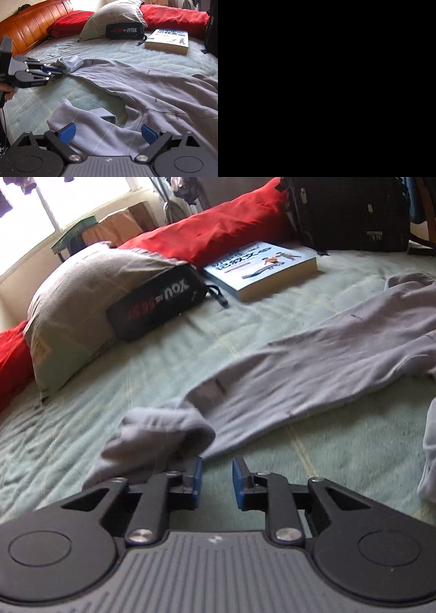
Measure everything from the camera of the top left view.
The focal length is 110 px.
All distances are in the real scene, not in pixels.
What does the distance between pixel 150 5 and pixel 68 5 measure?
121.9cm

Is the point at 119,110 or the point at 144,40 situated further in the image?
the point at 144,40

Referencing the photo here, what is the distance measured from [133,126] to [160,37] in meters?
0.447

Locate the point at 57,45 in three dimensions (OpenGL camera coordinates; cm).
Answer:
(-38.4, 32.9, -75.9)

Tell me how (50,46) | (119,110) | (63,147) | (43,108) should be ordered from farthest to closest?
(50,46), (43,108), (119,110), (63,147)

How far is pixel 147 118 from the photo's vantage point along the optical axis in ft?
0.612

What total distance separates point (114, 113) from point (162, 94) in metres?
0.113

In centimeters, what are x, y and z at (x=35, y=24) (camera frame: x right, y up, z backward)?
(-88.5, 79.4, -100.7)

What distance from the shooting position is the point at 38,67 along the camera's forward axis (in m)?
0.271

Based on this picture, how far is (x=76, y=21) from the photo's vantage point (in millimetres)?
884

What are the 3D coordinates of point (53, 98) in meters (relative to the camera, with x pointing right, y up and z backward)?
(-0.163, -0.028, -0.304)

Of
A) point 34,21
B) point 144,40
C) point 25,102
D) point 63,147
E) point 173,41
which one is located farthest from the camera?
point 34,21

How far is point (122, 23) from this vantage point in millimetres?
538

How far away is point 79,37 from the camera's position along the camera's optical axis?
795 millimetres

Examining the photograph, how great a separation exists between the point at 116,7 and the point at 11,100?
2.598 feet

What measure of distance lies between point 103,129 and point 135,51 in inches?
13.99

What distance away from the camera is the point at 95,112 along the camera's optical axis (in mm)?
207

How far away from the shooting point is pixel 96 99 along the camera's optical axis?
0.268 metres

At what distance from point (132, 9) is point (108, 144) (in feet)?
2.459

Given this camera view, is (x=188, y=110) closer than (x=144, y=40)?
Yes

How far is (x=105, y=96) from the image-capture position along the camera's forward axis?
26.8 centimetres

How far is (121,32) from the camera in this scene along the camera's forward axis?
0.548 metres
